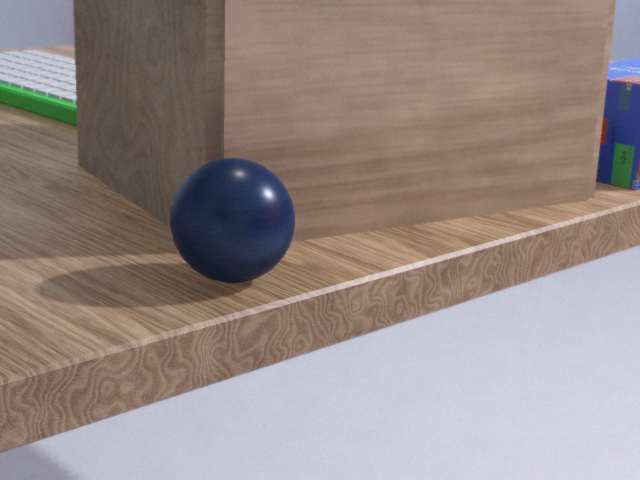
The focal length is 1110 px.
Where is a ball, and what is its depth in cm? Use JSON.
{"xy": [232, 220], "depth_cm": 47.7}
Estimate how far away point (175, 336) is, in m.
0.452
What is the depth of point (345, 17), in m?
0.551
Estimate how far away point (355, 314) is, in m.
0.523
